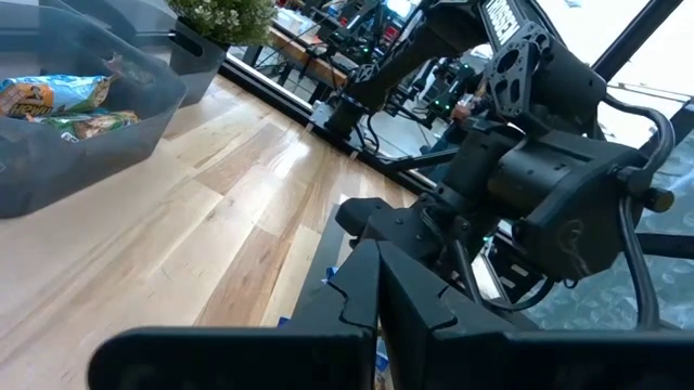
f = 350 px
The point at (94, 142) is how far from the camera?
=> 267 millimetres.
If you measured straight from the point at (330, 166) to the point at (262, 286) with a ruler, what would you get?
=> 377 millimetres.
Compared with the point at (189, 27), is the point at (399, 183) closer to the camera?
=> No.
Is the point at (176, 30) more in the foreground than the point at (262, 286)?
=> No.
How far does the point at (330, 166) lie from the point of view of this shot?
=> 666 millimetres.
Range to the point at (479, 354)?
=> 43 millimetres.
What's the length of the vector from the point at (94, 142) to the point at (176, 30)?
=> 388 millimetres.
